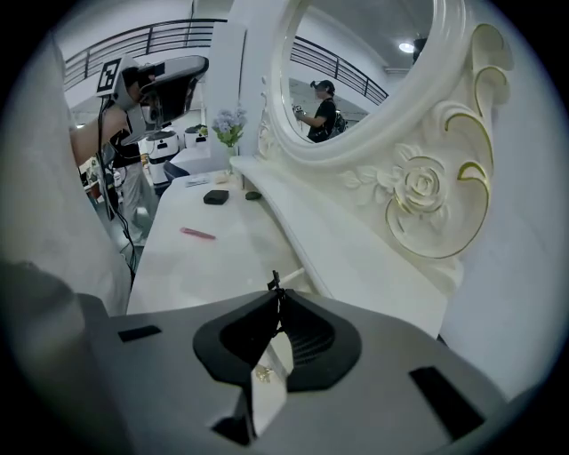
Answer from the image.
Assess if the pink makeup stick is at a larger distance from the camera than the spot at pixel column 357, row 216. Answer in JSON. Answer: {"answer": true}
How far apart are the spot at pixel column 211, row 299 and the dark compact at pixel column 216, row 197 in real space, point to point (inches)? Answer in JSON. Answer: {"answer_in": 11.7}
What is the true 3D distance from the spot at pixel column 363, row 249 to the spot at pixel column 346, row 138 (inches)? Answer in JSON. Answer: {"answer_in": 6.8}
